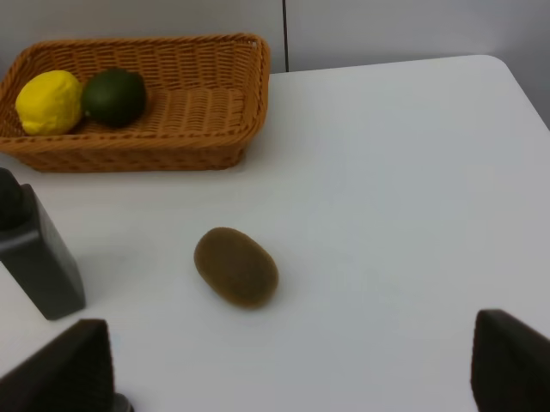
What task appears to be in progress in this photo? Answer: The gripper appears to be sorting fruit-like items between the table and a basket.
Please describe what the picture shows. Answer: The picture shows a white table with a brown basket holding a yellow item and a dark green item, a brown oval item lying on the table, a dark box-shaped object at the left, and dark gripper fingers at the lower edges.
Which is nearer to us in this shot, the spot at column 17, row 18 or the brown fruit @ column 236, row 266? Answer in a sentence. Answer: The brown fruit @ column 236, row 266 sits closer.
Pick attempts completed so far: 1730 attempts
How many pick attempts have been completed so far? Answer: A total of 1730 pick attempts have been completed so far.
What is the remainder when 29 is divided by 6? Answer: The remainder when 29 is divided by 6 is 5.
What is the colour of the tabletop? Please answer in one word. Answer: White
